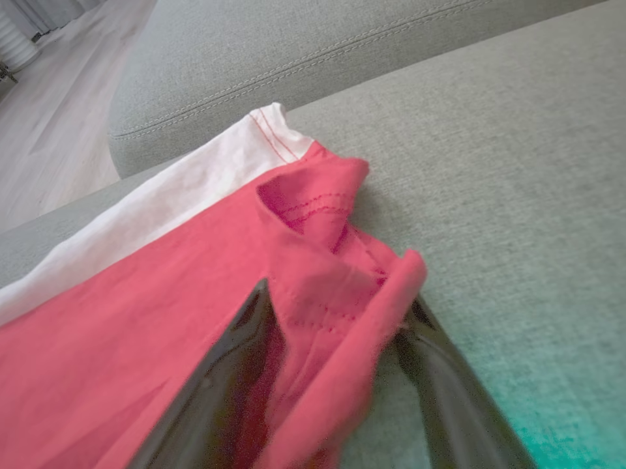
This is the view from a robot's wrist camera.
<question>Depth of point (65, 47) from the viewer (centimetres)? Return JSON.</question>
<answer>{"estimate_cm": 231.3}</answer>
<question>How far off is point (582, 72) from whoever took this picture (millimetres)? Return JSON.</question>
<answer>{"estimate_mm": 126}</answer>
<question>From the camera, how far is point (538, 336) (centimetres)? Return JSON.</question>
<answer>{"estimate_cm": 7.7}</answer>
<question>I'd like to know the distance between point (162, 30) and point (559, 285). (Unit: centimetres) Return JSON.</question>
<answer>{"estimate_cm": 50.4}</answer>
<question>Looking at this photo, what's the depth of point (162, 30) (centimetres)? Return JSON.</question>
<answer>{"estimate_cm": 42.4}</answer>
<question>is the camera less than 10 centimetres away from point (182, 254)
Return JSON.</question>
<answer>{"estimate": false}</answer>
